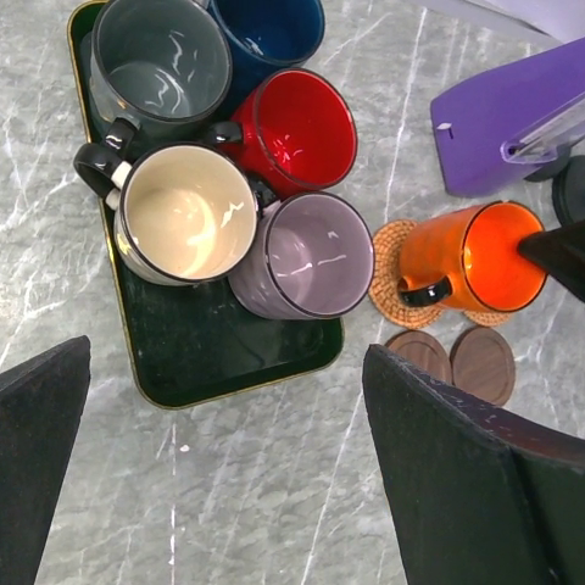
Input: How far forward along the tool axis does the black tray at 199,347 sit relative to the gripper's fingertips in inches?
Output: 5.1
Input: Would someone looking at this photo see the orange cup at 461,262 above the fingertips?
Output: yes
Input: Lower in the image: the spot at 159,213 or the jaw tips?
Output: the jaw tips
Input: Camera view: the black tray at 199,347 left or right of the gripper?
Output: left
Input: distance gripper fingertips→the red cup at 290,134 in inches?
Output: 11.2
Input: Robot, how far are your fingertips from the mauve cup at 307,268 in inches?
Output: 10.9
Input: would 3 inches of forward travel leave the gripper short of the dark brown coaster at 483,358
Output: yes
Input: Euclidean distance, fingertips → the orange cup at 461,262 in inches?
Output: 10.6
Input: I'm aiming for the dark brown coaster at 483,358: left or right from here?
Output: right
